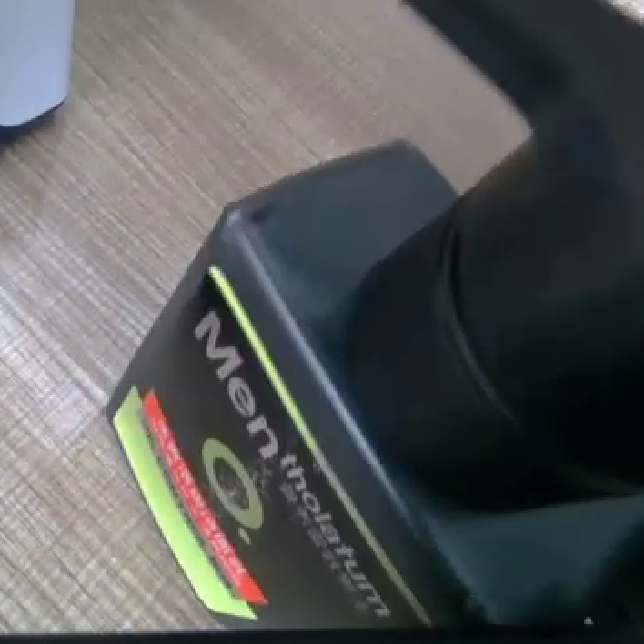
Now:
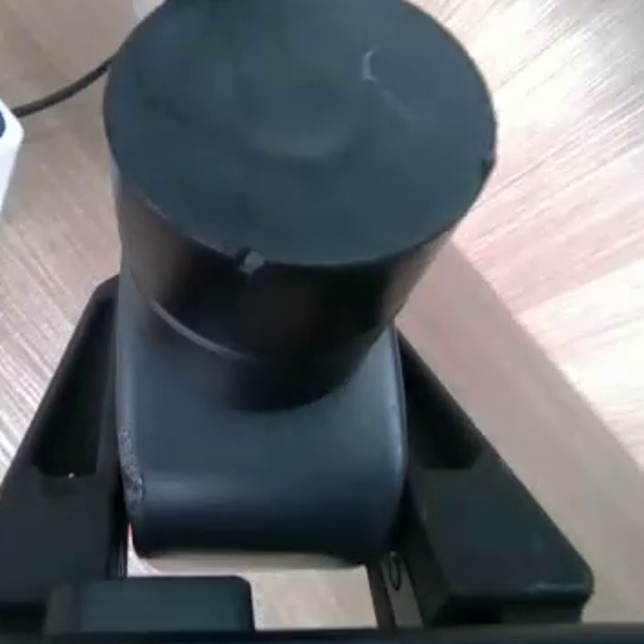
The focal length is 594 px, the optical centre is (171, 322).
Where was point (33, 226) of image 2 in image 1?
[118, 101]
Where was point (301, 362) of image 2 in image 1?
on the gripper
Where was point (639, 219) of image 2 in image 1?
out of view
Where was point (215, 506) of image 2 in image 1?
moved
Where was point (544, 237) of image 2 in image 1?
out of view
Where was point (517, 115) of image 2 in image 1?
out of view
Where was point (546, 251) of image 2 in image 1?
out of view
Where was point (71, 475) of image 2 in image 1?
on the gripper
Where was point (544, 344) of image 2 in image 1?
out of view
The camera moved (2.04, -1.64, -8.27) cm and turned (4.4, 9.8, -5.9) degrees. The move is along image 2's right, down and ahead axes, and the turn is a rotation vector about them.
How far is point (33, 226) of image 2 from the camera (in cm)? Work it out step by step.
In image 1: (118, 101)
Lens distortion: small
Corrected for the turn = (118, 101) rotated by (-4.4, -9.8, 5.9) degrees = (37, 137)
Shift in y = 137 - 226 = -89 px
Pixels from centre = 137 - 322 = -185 px
Depth = (focal length × move down - pixels from centre × move ahead) / shift = (594 × (-1.64) - (-185) × (-8.27)) / (-89) = (-974.16 - 1529.95) / (-89) = -2504.11 / (-89) = 28.1 cm
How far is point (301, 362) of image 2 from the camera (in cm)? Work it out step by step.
In image 1: it moves with the camera, so can't triangulate
Depth by eye ≈ 6.3 cm
